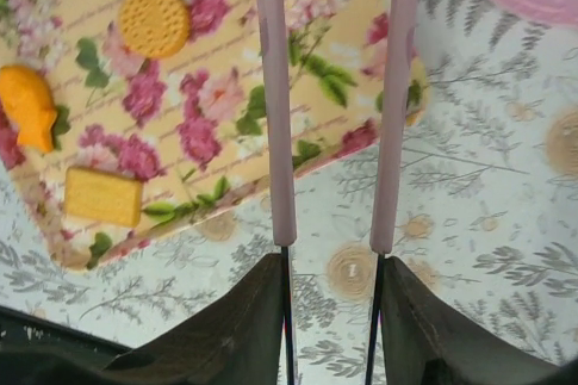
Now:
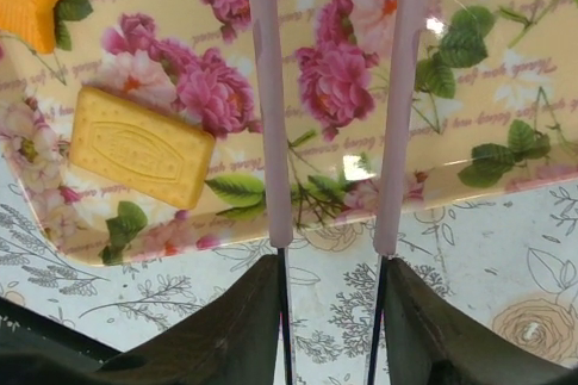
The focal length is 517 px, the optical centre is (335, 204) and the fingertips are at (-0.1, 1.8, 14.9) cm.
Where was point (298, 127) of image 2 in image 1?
[185, 168]
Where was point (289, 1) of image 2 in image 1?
[167, 102]
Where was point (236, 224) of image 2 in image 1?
[160, 230]
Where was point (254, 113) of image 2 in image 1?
[161, 165]
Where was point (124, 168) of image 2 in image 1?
[94, 209]
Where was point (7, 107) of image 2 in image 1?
[29, 186]
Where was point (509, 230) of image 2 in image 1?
[317, 206]
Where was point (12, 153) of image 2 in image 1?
[33, 211]
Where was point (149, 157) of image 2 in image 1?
[106, 200]
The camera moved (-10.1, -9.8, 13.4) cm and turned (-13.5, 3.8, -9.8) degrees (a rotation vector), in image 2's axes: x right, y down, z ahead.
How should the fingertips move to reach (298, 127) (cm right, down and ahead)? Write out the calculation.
In image 1: (185, 168)
Lens distortion: small
With the camera's turn undone = (185, 168) rotated by (13.5, -3.8, 9.8) degrees = (158, 9)
Disparity in x = 158 − 298 = -140 px
Pixels from centre = 158 − 335 = -177 px
Depth = (focal length × move right − pixels from centre × move ahead) / disparity = (517 × (-10.1) − (-177) × 13.4) / (-140) = (-5221.7 − (-2371.8)) / (-140) = -2849.9 / (-140) = 20.4 cm
Right of the camera = (x − centre x) × depth / focal length = (298 − 335) × 20.4 / 517 = -1.5 cm
Down from the camera = (y − centre y) × depth / focal length = (127 − 204) × 20.4 / 517 = -3.0 cm
From the fingertips = (right, down, depth) − fingertips = (-1.5, -3.0, 20.4) − (-0.1, 1.8, 14.9) = (-1.4, -4.8, 5.5) cm
Between the fingers? no
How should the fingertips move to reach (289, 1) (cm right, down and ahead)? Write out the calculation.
In image 1: (167, 102)
Lens distortion: small
With the camera's turn undone = (167, 102) rotated by (13.5, -3.8, 9.8) degrees = (145, -72)
Disparity in x = 145 − 289 = -144 px
Pixels from centre = 145 − 335 = -190 px
Depth = (focal length × move right − pixels from centre × move ahead) / disparity = (517 × (-10.1) − (-190) × 13.4) / (-144) = (-5221.7 − (-2546)) / (-144) = -2675.7 / (-144) = 18.6 cm
Right of the camera = (x − centre x) × depth / focal length = (289 − 335) × 18.6 / 517 = -1.7 cm
Down from the camera = (y − centre y) × depth / focal length = (1 − 204) × 18.6 / 517 = -7.3 cm
From the fingertips = (right, down, depth) − fingertips = (-1.7, -7.3, 18.6) − (-0.1, 1.8, 14.9) = (-1.6, -9.1, 3.7) cm
Between the fingers? no
